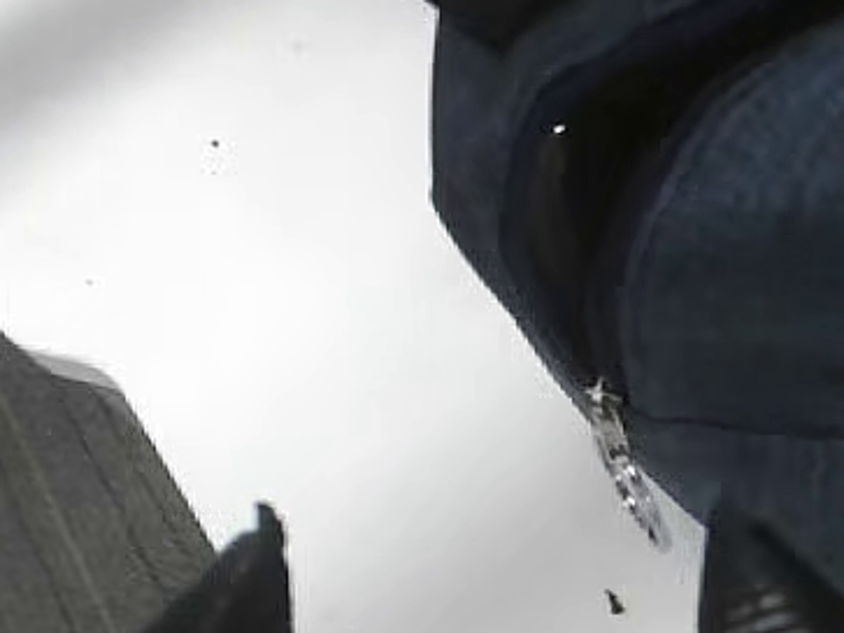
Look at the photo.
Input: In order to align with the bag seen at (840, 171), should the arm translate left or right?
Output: right
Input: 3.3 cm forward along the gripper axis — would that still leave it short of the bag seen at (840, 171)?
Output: yes
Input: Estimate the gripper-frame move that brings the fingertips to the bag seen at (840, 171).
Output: 4.8 cm right; 3.2 cm up; 5.0 cm forward
